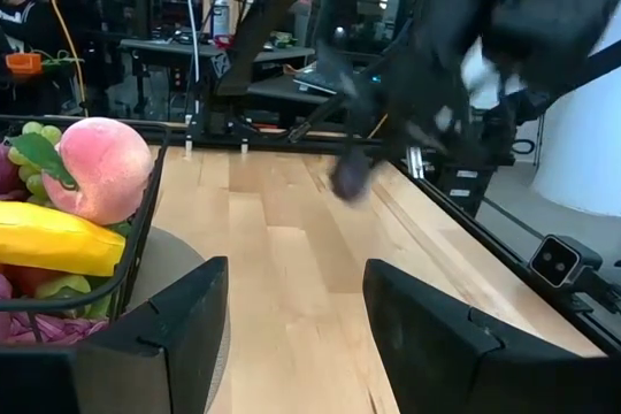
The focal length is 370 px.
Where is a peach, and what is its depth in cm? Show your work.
Pixel: (104, 150)
Endpoints: (59, 154), (146, 186)
Size in pixels = √((146 - 59)² + (186 - 154)²) = 93 px
Real size ≈ 6.3 cm
Distance from the camera = focal length × real size / size in pixels = 370 × 6.3 / 93 = 25.1 cm
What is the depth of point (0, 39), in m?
2.004
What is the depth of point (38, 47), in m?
2.237
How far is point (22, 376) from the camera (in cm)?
3.5
